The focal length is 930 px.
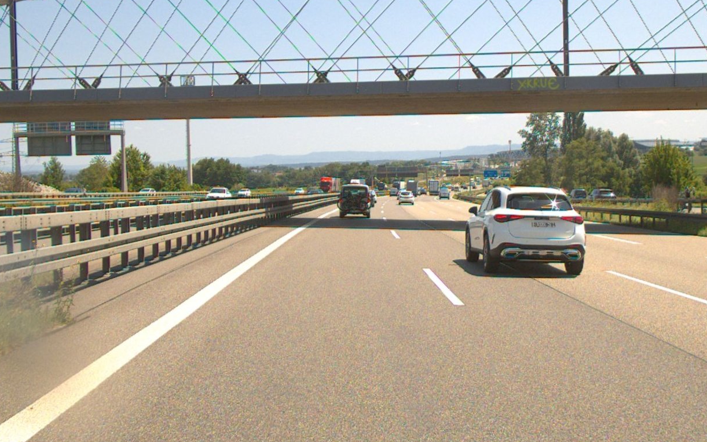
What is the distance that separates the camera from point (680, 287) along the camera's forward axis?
1546 centimetres

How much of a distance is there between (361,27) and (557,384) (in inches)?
1417

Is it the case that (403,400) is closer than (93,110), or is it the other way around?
(403,400)

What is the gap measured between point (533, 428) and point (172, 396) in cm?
269

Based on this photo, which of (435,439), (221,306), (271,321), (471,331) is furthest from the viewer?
(221,306)

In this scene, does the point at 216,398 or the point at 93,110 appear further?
the point at 93,110

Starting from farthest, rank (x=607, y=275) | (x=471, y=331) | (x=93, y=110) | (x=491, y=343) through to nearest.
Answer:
(x=93, y=110) > (x=607, y=275) > (x=471, y=331) > (x=491, y=343)

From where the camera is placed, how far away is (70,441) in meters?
5.78

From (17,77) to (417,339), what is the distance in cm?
4688

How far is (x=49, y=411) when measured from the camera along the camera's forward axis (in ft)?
21.3

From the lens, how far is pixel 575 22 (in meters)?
49.7

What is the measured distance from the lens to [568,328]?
10.6 m

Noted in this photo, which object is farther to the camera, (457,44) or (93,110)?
(93,110)

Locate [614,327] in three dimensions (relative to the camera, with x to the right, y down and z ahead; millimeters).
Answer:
(3038, 1172, 10867)

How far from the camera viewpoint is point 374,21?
4201 centimetres

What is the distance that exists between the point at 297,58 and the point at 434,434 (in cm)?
3696

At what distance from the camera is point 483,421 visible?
20.6 feet

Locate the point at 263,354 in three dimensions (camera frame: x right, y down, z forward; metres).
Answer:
(-0.83, 1.17, 8.69)

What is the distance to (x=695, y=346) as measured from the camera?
9480mm

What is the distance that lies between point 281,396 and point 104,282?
8.89m

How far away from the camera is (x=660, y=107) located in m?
48.0

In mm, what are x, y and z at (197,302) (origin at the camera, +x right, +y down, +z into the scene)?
(-2115, 1049, 12792)

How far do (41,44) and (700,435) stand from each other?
4380 cm
